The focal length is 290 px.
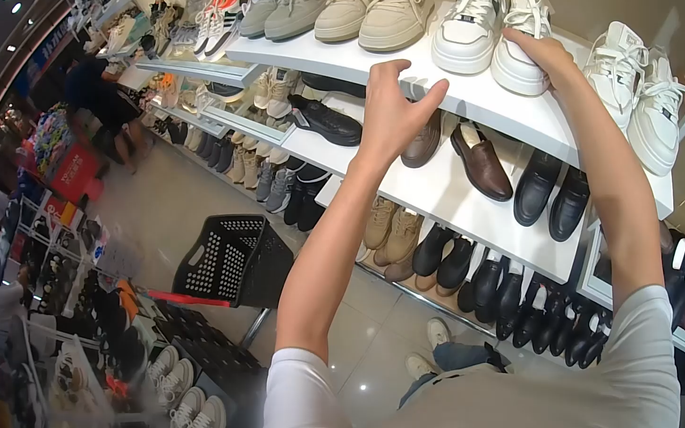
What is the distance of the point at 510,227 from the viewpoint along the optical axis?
2.144ft

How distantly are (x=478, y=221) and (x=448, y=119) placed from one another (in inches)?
13.68

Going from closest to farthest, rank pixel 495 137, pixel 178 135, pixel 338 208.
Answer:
pixel 338 208, pixel 495 137, pixel 178 135

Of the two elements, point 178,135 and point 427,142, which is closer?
point 427,142

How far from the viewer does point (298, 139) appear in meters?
0.95

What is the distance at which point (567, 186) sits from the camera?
57.4 cm

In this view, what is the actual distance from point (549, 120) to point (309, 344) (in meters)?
0.43

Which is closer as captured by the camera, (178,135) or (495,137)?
(495,137)

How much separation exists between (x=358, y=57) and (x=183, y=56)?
3.166ft

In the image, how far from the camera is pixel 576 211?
56.5 cm

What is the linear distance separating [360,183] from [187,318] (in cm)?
153.3

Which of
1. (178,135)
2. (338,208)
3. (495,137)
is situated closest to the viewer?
(338,208)

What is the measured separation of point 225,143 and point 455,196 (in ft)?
4.84

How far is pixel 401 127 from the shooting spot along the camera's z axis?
296mm

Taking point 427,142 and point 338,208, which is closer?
point 338,208

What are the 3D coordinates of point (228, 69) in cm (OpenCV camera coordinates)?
(-36.9, -45.2, 79.0)

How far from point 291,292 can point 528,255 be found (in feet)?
1.93

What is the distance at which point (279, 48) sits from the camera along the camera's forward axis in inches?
21.07

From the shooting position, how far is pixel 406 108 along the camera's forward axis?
0.29m

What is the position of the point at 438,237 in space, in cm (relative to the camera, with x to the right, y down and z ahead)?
(33.8, 8.2, 99.2)

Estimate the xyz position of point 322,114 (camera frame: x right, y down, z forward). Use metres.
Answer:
(-0.066, -0.303, 0.850)

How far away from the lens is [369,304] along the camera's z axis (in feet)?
5.15

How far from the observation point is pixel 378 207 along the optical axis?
1.07 metres
